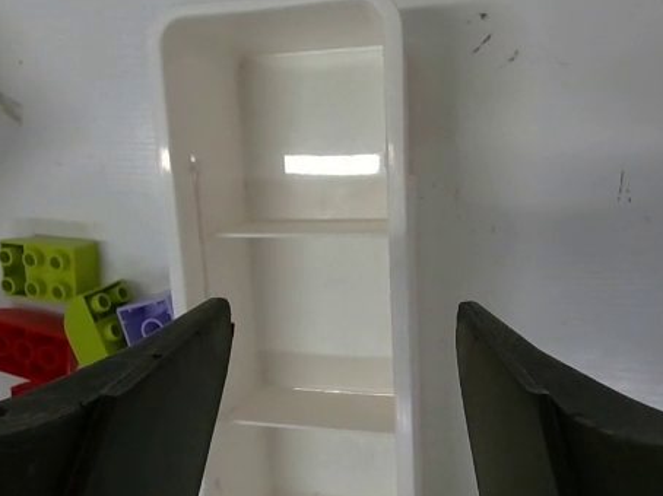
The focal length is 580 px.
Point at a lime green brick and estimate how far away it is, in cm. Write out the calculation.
Location: (50, 269)
Opposite edges: (2, 269), (98, 269)
Size in pixels = 98 − 2 = 96 px
Physical size ≈ 5.2 cm
Distance from the camera = focal length × physical size / size in pixels = 580 × 5.2 / 96 = 31.4 cm
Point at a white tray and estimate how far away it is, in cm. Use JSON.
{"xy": [281, 101], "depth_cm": 26.9}
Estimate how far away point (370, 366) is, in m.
0.281
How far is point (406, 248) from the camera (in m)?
0.209
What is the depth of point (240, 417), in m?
0.263
